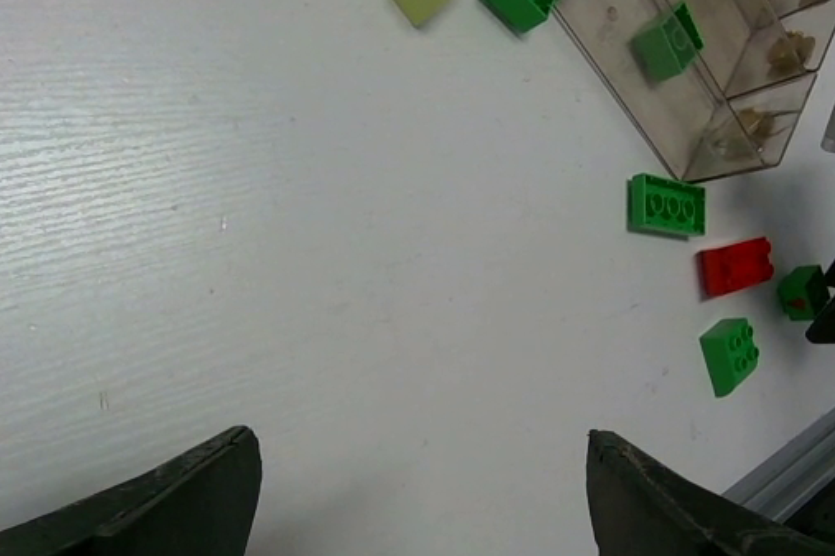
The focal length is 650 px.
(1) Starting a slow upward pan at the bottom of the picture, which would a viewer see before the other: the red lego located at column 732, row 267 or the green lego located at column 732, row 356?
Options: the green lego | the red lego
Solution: the green lego
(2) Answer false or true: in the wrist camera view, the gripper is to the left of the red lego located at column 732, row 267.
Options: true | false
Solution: true
